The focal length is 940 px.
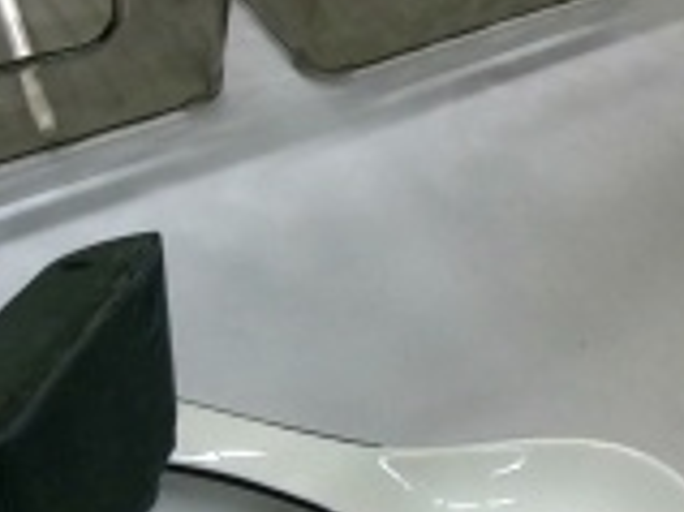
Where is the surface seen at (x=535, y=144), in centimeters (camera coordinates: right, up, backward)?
(5.8, 3.3, -27.4)

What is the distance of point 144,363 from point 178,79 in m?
0.169

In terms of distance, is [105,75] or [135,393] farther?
[105,75]

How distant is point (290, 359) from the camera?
21.6 centimetres

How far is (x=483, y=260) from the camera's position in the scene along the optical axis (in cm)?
24.3

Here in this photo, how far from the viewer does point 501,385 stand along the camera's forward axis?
21.9 cm

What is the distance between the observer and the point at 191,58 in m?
0.245

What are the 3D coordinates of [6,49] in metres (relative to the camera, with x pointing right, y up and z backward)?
(-0.091, 0.057, -0.261)

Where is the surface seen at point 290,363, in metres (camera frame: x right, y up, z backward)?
(-0.011, -0.024, -0.214)

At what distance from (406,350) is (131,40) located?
10.0 centimetres

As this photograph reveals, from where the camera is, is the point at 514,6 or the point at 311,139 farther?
the point at 514,6

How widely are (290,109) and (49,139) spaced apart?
0.217 ft

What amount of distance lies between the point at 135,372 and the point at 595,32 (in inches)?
10.53

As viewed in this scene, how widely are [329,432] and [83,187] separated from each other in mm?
89

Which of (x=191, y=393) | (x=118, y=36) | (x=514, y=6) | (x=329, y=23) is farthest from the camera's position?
(x=514, y=6)

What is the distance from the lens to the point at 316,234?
240 mm

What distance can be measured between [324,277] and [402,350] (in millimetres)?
27

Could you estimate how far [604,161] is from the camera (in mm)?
274

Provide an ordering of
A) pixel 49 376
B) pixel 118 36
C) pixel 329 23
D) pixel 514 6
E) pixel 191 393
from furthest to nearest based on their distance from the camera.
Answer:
1. pixel 514 6
2. pixel 329 23
3. pixel 118 36
4. pixel 191 393
5. pixel 49 376

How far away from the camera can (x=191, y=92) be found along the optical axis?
0.836 feet

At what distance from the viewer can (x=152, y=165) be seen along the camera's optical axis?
0.247 metres

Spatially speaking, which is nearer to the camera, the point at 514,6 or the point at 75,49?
the point at 75,49

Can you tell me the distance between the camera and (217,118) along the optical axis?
26.1 cm
